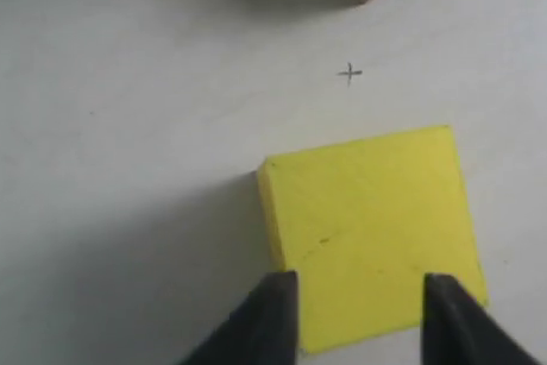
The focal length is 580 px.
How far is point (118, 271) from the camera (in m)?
0.22
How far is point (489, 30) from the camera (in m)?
0.26
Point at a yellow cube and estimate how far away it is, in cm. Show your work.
Location: (369, 215)
Endpoints: (351, 141), (392, 329)
Apparent size = √((392 − 351)² + (329 − 141)²) = 192 px
Real size ≈ 5.8 cm
Depth = focal length × real size ÷ apparent size = 580 × 5.8 ÷ 192 = 17.5 cm
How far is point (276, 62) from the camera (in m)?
0.24
